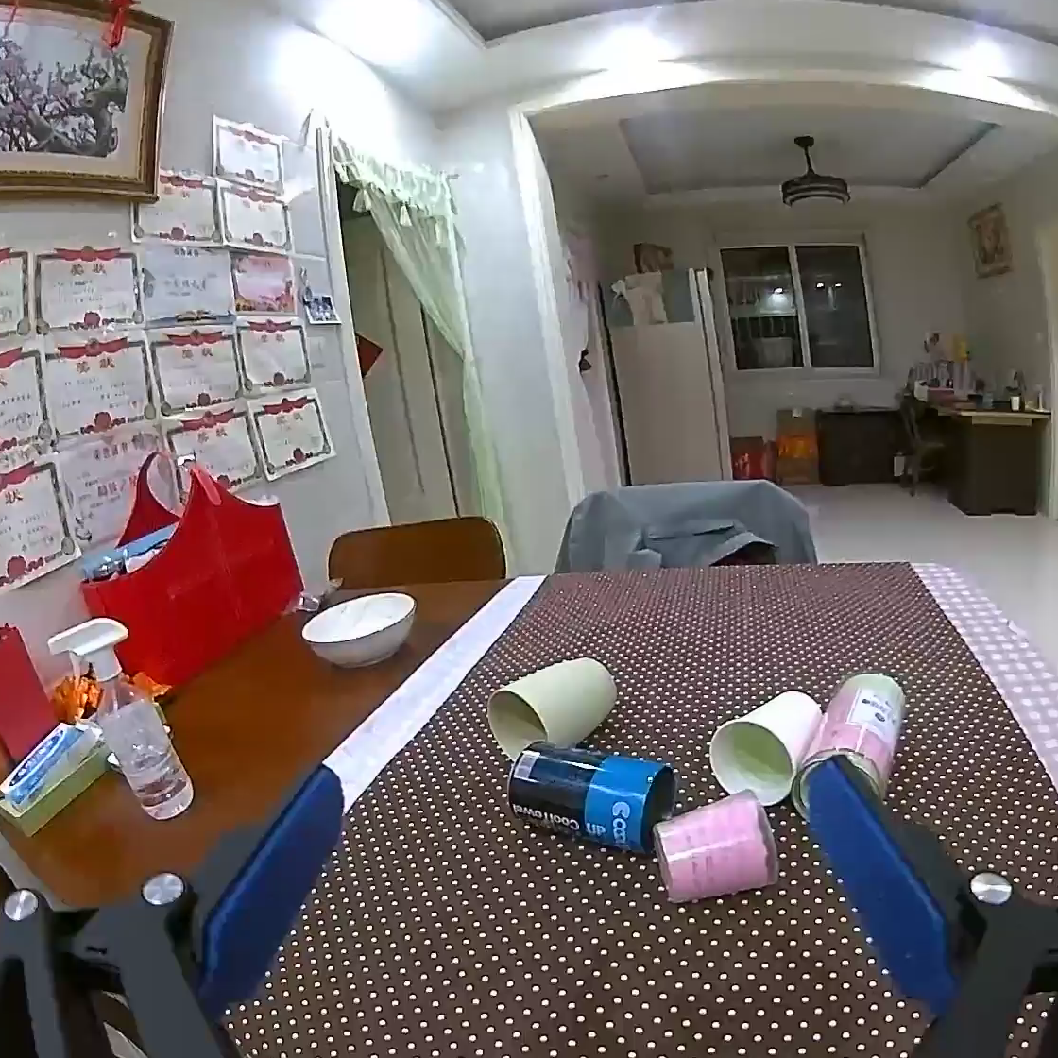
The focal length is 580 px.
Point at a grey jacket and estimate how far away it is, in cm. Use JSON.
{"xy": [687, 528], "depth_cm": 112.6}
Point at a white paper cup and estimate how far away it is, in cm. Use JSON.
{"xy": [762, 745], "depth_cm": 41.6}
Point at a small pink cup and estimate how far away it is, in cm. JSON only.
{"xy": [715, 846], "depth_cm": 31.6}
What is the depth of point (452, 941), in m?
0.32
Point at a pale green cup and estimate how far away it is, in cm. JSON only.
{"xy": [554, 705], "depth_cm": 48.0}
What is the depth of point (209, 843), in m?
0.43
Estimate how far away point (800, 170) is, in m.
3.22
